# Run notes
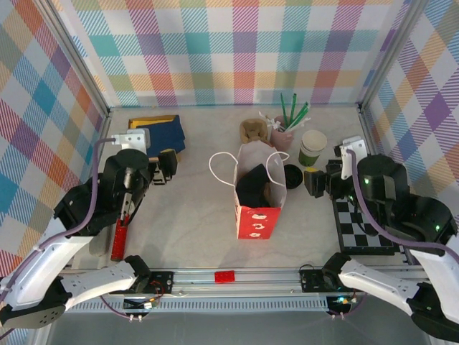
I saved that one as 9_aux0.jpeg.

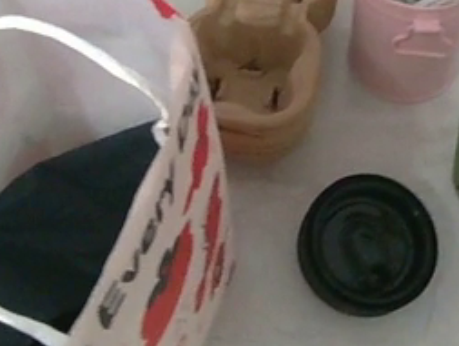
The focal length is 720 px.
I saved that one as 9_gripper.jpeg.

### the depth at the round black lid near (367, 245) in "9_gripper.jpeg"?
48.1 cm

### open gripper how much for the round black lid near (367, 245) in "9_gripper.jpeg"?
9.4 cm

